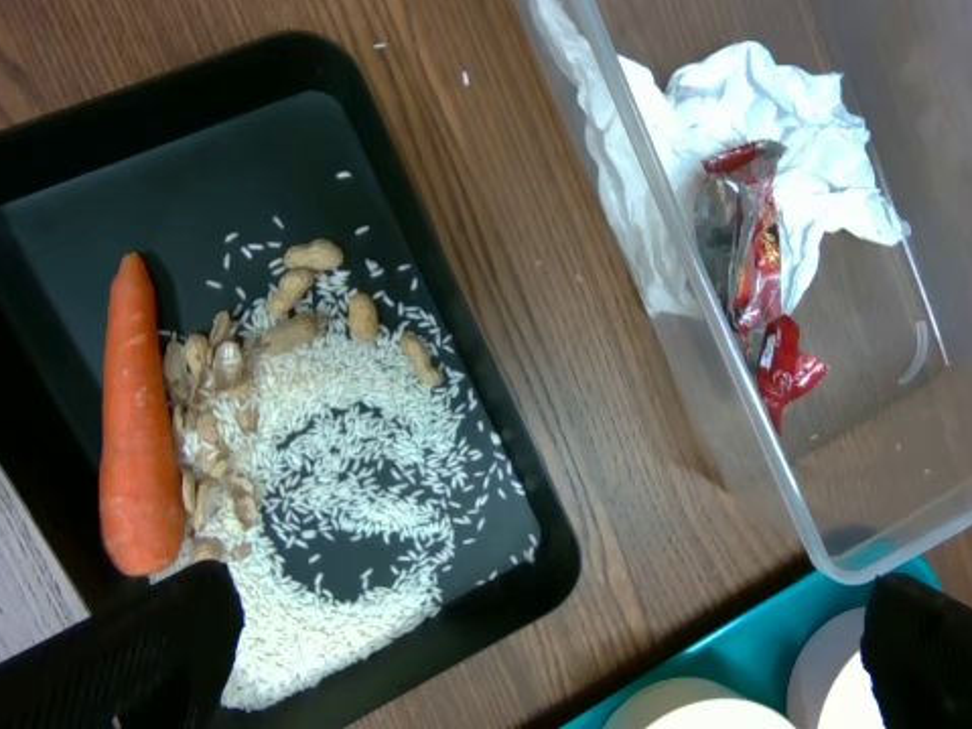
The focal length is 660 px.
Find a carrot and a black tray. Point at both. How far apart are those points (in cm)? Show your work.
Carrot: pixel (143, 516), depth ≈ 26.9 cm
Black tray: pixel (17, 366), depth ≈ 27.5 cm
Gap across the image ≈ 8.5 cm
Depth gap = 27.5 - 26.9 = 0.6 cm
Distance = √(gap across the image² + depth gap²) = √(8.5² + 0.6²) = 8.5 cm
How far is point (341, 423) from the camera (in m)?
0.31
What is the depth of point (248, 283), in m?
0.30
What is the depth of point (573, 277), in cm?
33.8
